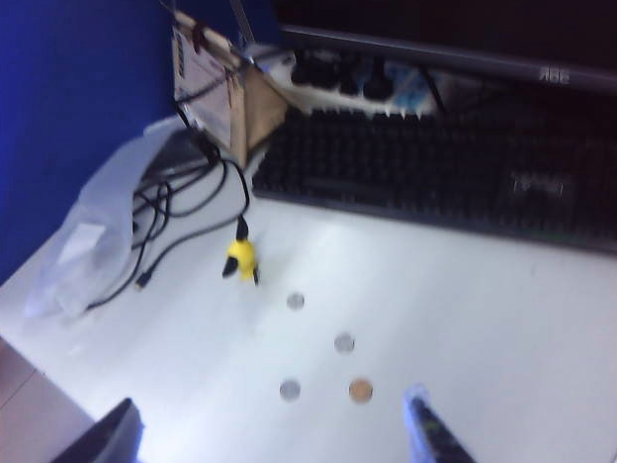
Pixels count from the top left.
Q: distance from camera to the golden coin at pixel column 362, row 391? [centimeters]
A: 39
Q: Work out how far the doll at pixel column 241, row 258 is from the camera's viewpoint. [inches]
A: 18
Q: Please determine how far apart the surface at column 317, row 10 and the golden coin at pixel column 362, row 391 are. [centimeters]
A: 38
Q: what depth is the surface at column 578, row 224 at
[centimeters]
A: 40
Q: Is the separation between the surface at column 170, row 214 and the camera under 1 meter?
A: yes
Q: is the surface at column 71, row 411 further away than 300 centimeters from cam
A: no
